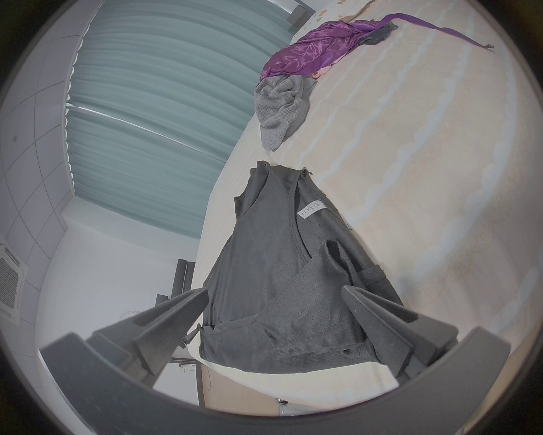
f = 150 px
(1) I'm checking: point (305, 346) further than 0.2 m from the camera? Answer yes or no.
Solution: no
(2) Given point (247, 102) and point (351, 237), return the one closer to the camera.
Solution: point (351, 237)
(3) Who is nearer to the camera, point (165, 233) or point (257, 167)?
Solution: point (257, 167)
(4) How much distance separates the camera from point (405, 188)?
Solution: 0.100 m
